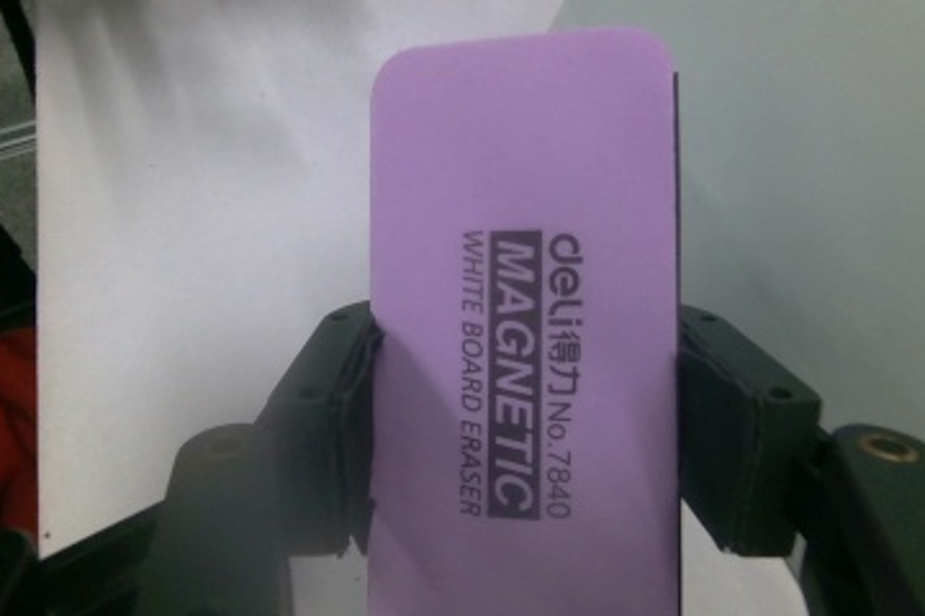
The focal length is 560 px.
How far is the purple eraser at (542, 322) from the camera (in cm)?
8.3
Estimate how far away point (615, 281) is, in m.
0.080
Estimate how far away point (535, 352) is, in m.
0.082
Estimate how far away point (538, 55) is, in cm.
8.4
